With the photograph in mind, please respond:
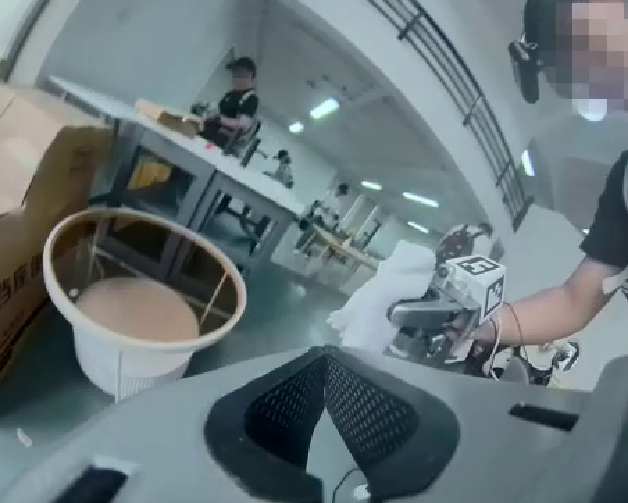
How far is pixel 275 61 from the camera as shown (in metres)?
2.808

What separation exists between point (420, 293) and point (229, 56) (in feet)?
13.047

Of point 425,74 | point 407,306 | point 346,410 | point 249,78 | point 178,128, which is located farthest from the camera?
point 425,74

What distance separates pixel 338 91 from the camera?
2855 mm

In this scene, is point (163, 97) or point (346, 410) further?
point (163, 97)

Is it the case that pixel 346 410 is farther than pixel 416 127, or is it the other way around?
pixel 416 127

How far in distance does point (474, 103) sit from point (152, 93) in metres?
4.066

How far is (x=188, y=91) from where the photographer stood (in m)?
1.942

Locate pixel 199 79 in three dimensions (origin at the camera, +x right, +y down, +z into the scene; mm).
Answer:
(-1465, -2167, 2003)

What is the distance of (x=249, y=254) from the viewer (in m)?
1.006

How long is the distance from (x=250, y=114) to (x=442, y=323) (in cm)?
205.0

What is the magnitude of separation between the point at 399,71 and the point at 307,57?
148.2cm

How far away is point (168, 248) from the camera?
0.844m

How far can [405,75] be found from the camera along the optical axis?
176.7 cm

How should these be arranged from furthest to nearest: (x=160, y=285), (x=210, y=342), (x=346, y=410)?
(x=160, y=285) → (x=210, y=342) → (x=346, y=410)

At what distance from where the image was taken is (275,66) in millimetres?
2939

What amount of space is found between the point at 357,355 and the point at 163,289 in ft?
3.157

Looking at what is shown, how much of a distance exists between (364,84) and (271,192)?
2699 millimetres

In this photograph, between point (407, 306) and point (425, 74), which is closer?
point (407, 306)

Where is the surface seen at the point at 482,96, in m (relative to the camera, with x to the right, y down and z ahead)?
(2.587, -2.360, 2.209)

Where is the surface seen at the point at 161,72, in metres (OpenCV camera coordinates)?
(-1.379, -1.594, 1.279)

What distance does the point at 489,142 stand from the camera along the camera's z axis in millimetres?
2623

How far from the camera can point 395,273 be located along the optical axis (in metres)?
0.236
